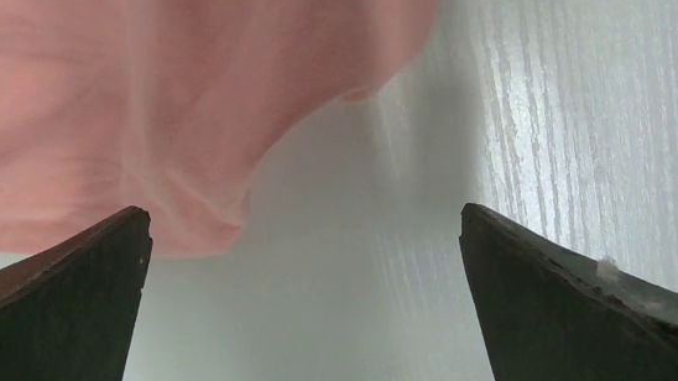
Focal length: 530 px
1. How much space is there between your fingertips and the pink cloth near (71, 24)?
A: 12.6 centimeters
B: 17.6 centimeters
A
